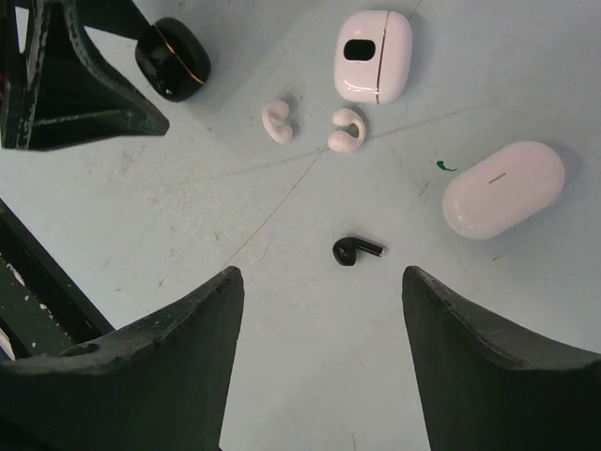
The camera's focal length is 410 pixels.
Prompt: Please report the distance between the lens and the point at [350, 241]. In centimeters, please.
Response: The camera is 25.6 cm from the point at [350, 241].

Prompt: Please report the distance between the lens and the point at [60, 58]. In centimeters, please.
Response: The camera is 18.4 cm from the point at [60, 58].

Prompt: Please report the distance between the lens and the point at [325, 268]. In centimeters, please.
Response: The camera is 26.7 cm from the point at [325, 268].

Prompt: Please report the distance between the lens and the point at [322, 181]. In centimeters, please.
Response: The camera is 26.6 cm from the point at [322, 181].

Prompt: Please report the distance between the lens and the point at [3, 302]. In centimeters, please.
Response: The camera is 35.1 cm from the point at [3, 302].

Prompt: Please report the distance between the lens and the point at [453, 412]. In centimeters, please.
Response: The camera is 8.9 cm from the point at [453, 412].

